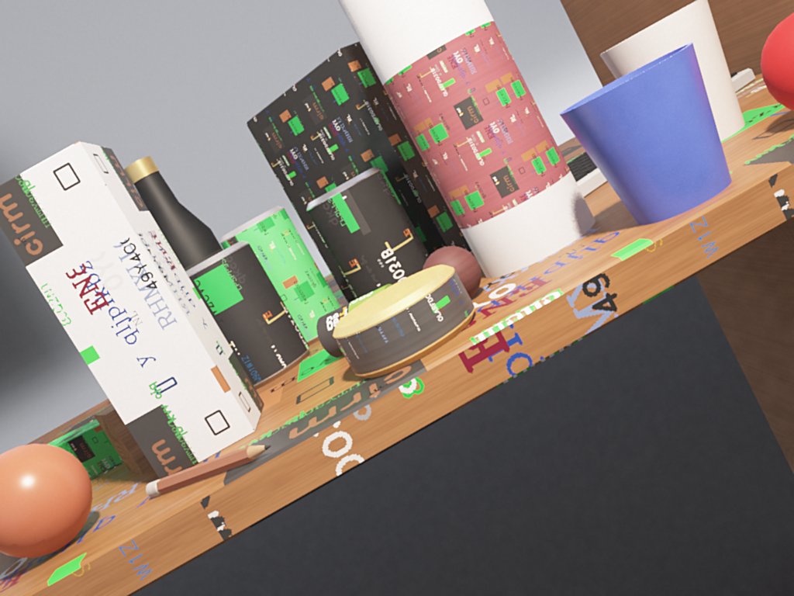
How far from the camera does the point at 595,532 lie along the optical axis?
1.900 metres

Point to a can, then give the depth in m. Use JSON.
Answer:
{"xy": [404, 322], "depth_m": 0.452}

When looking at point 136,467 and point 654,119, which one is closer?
point 654,119

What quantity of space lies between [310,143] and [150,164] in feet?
0.567

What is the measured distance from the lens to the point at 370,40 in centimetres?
53.9

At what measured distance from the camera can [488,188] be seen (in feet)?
1.758

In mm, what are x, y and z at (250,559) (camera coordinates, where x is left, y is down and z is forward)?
(532, 948, 2906)

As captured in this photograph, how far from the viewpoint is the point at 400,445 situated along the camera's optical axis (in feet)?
10.536

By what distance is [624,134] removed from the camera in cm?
44.6

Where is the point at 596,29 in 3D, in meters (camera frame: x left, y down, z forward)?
(-0.307, -0.414, 1.236)

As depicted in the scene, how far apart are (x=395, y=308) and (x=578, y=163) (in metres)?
0.407

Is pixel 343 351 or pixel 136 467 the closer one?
pixel 343 351

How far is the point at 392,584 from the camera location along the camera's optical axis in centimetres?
218.0

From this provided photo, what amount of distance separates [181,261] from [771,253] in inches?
30.76

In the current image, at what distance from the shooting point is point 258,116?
0.794 m

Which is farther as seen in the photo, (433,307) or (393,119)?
(393,119)

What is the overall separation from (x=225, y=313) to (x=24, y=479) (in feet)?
0.694

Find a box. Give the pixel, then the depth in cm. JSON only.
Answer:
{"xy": [129, 306], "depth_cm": 49.1}

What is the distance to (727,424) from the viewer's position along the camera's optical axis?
6.722ft
